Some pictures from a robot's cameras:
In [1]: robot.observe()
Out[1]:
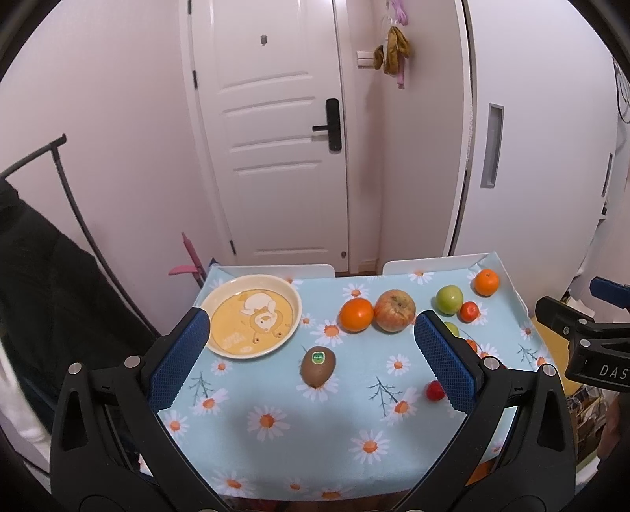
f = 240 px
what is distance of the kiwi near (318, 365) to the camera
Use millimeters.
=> 309
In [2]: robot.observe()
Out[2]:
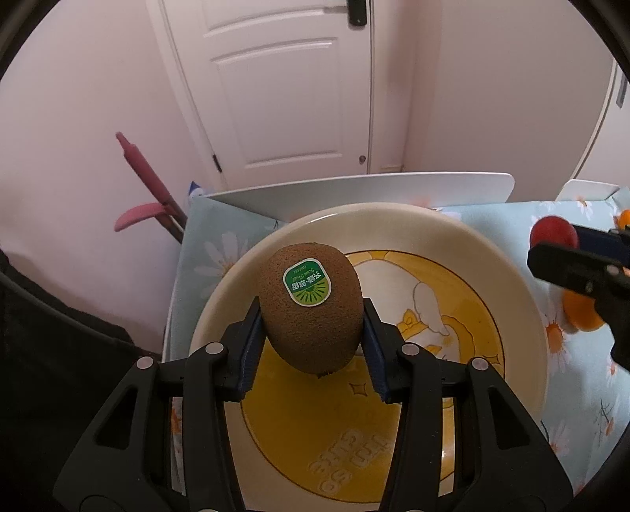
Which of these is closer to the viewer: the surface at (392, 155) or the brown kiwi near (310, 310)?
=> brown kiwi near (310, 310)
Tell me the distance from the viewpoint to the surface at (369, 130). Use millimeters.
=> 1017
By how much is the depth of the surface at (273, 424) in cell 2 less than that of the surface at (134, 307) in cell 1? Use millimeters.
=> 399
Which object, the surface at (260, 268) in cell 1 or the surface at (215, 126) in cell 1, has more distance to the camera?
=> surface at (215, 126) in cell 1
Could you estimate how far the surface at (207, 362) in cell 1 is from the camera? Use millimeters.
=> 353
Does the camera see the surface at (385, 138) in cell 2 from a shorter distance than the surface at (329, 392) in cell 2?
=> no
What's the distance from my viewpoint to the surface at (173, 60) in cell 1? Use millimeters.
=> 804
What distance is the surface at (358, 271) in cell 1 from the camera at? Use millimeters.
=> 1619
